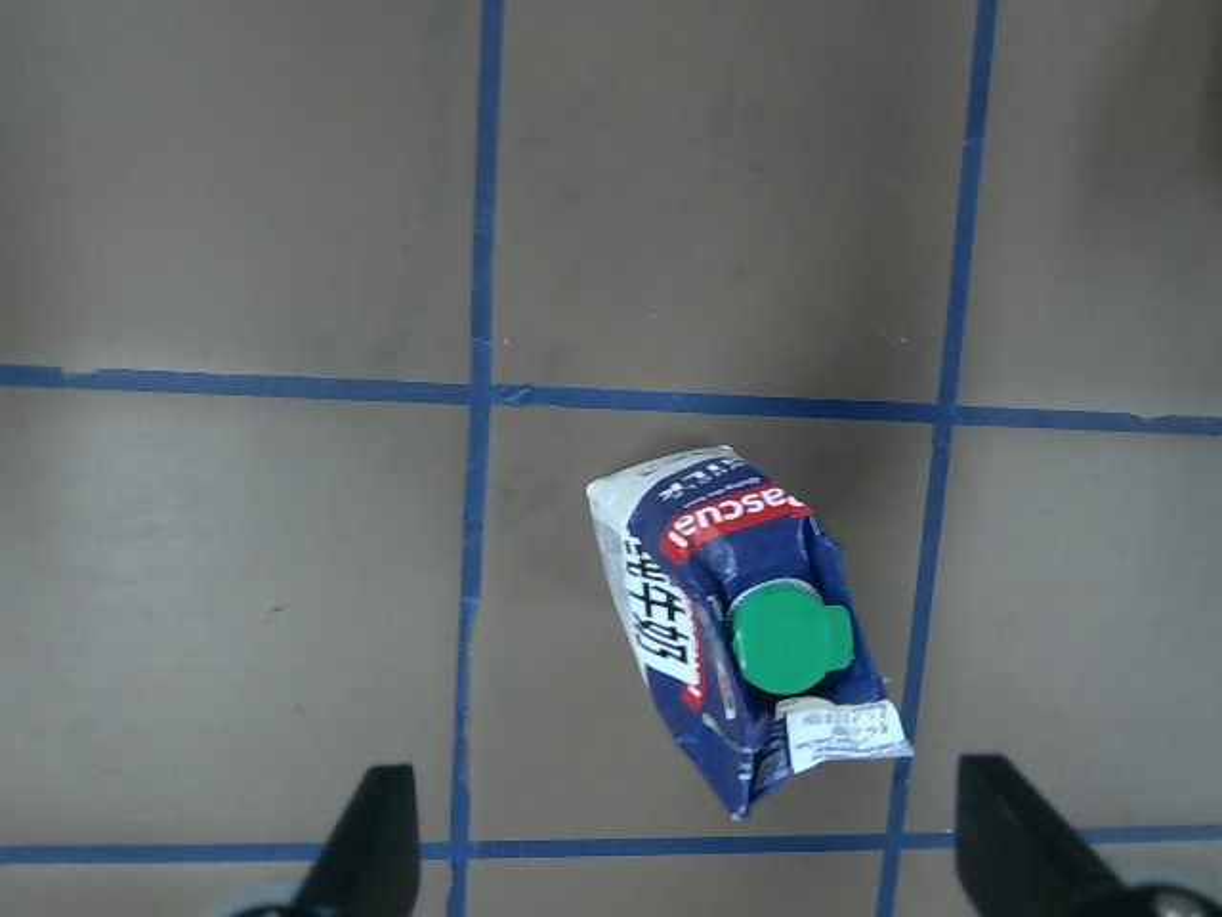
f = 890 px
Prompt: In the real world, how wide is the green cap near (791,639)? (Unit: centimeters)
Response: Approximately 3.5 cm.

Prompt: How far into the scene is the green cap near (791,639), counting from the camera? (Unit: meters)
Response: Approximately 0.256 m.

